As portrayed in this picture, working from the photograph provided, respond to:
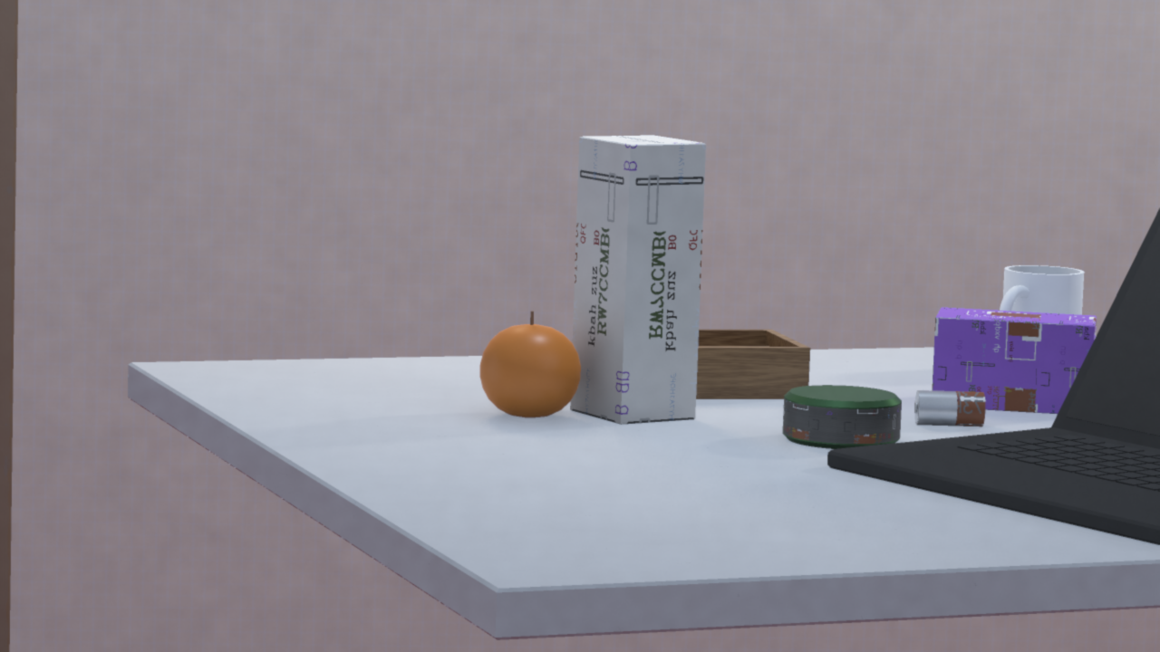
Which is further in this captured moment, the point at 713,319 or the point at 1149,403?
the point at 713,319

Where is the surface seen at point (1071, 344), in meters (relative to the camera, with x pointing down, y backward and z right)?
(0.014, -2.720, 0.377)

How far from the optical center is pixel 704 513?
2263 mm

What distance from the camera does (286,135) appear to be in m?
5.088

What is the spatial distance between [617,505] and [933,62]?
297.1 centimetres

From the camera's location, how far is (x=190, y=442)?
513.4cm

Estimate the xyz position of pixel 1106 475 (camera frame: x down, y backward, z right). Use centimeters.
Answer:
(10.1, -238.1, 35.3)

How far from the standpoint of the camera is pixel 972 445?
2.485 meters

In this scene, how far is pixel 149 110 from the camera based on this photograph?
5.063 metres

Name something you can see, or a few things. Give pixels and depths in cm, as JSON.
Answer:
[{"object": "can", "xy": [841, 417], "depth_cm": 252.3}, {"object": "battery", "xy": [950, 408], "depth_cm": 264.0}]

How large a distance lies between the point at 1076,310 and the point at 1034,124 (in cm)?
229.3

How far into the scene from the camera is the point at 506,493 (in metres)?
2.313

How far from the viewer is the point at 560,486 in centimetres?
234.3

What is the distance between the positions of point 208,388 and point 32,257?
242.1 centimetres

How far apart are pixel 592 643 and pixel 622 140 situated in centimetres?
269.2

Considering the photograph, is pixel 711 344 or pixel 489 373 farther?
pixel 711 344

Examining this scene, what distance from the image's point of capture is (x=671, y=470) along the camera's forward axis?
95.27 inches

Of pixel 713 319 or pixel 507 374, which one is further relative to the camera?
pixel 713 319
